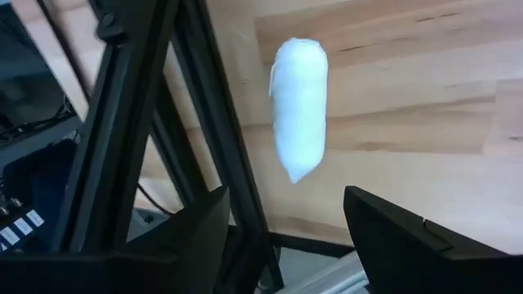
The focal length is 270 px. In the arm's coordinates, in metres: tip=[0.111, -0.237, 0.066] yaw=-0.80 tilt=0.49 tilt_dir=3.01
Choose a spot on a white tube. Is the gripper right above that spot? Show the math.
White tube: at (298, 108)
Going straight down, the gripper lands at: (318, 129)
Gap right in the picture ≈ -0.012 m
Gap up in the picture ≈ 0.014 m
Picture right, in the arm's axes = (cos(yaw), sin(yaw)) = (cos(-0.80), sin(-0.80)) = (0.697, -0.717)
Picture up, in the arm's axes = (-sin(yaw), cos(yaw)) = (0.717, 0.697)
Move = gap right × picture right + gap up × picture up = -0.012 × (0.697, -0.717) + 0.014 × (0.717, 0.697) = (0.002, 0.018) m
Goal = tip + move = (0.111, -0.237) + (0.002, 0.018) = (0.113, -0.219) m
Distance to move = √(0.002² + 0.018²) = 0.018 m
Lined up (within 0.02 m)? 0.018 < 0.02, so yes
